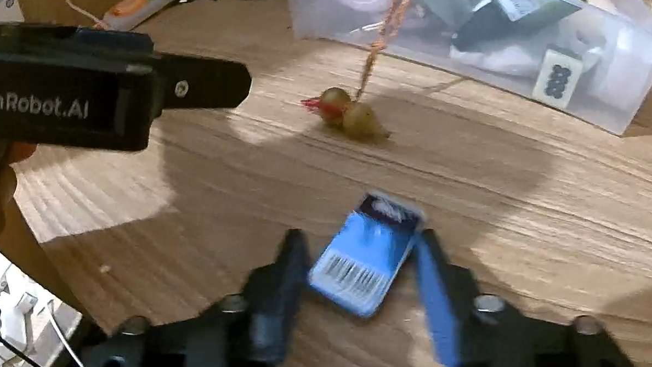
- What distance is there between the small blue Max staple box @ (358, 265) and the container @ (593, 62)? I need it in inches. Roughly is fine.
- 7 in.
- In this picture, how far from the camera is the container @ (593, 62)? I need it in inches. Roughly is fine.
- 6 in.
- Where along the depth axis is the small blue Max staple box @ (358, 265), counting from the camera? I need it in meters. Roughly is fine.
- 0.11 m.
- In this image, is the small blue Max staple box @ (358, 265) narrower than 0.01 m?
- No.
